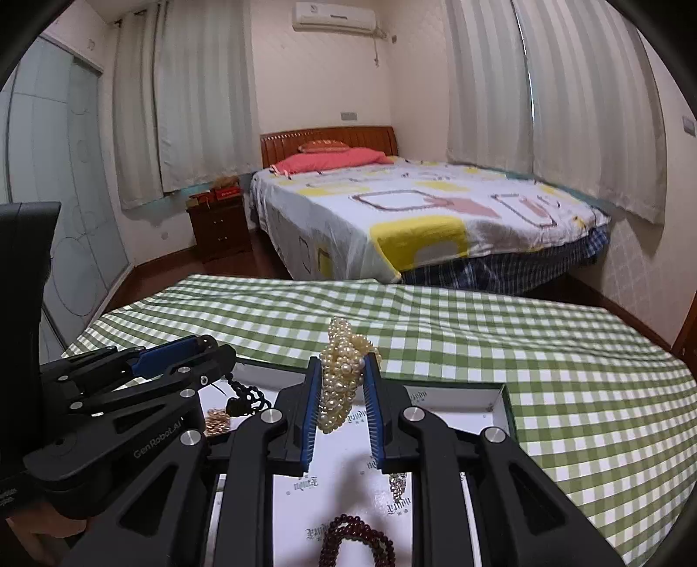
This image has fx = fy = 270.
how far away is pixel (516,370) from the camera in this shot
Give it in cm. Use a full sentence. Pixel (516,370) sits 23.3 centimetres from the camera.
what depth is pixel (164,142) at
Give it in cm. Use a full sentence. The z-distance from the camera to pixel (164,142) is 155.6 centimetres.
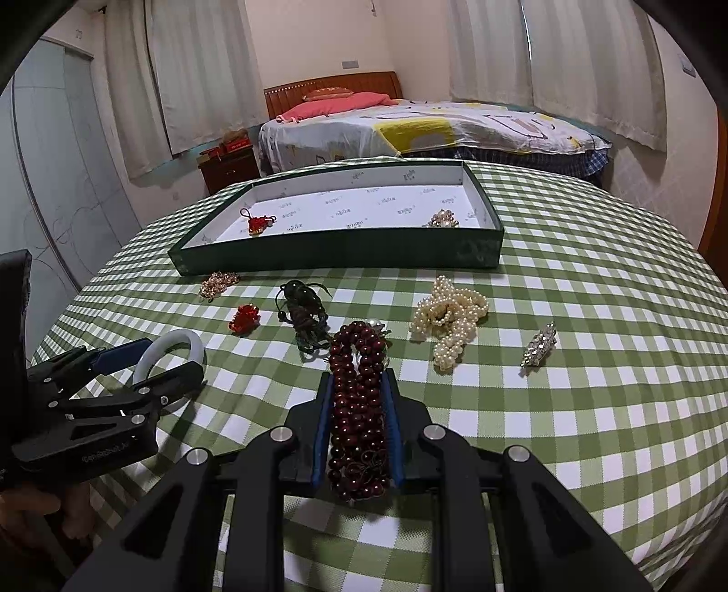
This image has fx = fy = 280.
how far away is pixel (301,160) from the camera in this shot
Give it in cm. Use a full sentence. Pixel (301,160) sits 111.3 centimetres from the camera.
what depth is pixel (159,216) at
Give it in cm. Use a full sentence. The z-distance from the camera to pixel (159,216) is 204.3 centimetres.
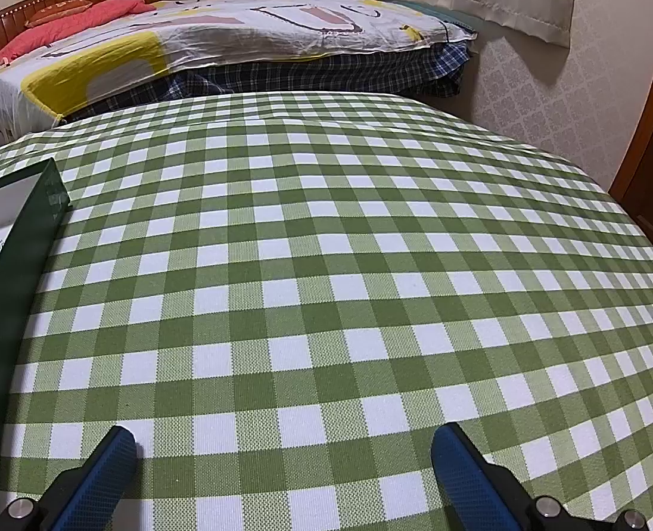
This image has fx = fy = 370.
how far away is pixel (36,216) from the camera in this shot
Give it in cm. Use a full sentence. Pixel (36,216) sits 14.8 centimetres from the camera.
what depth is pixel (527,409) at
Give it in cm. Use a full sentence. The z-distance from the camera to pixel (527,409) is 12.0 centimetres.
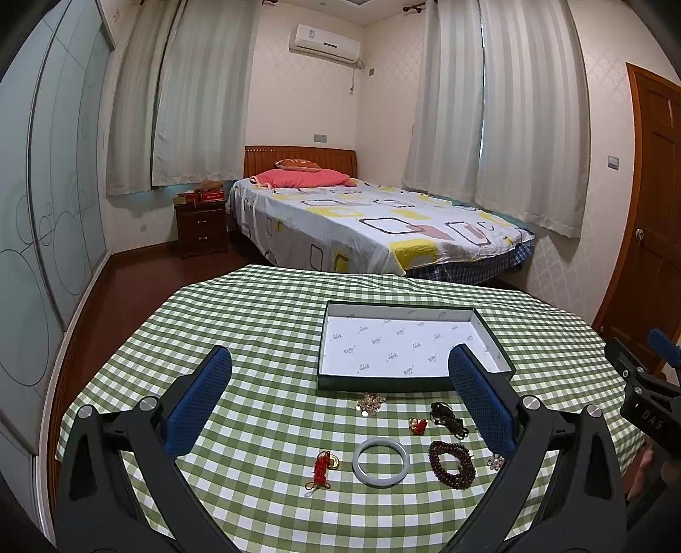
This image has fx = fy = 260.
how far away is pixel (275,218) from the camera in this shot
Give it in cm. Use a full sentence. Pixel (275,218) sits 144.5 centimetres from the camera.
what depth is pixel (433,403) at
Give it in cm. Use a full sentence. The z-distance from the camera to pixel (433,403) is 33.4 centimetres.
